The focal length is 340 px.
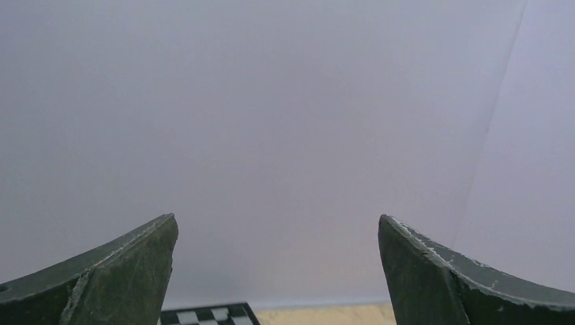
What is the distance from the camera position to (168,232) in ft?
0.45

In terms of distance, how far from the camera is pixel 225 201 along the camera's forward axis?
2.399ft

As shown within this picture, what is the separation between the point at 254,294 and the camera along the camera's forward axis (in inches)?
31.85

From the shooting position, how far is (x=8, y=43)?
0.55m

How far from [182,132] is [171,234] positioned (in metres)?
0.55

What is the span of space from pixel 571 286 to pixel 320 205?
587 millimetres

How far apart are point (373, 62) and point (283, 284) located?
575 millimetres

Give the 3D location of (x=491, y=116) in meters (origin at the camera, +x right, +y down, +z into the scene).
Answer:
(0.589, -0.134, 0.966)

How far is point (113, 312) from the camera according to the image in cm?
9.6

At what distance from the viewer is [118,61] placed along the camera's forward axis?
0.60 metres

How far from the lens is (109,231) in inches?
26.01

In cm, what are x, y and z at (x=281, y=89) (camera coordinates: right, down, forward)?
(-1.3, -15.2, 72.0)

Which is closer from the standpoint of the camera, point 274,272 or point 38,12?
point 38,12

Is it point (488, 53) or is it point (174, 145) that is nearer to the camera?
point (174, 145)

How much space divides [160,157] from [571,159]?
91.5 cm

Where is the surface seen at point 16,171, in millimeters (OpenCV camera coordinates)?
(-463, 16, 586)

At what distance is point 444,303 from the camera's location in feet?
0.27

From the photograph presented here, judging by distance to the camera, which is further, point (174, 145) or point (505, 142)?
point (505, 142)

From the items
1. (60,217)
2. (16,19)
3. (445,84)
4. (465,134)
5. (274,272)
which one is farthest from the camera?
(465,134)

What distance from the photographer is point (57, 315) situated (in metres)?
0.07

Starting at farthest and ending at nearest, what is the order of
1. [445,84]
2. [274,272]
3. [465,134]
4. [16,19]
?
1. [465,134]
2. [445,84]
3. [274,272]
4. [16,19]

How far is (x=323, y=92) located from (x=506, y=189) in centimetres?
58.1

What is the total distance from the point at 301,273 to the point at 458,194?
0.52 metres
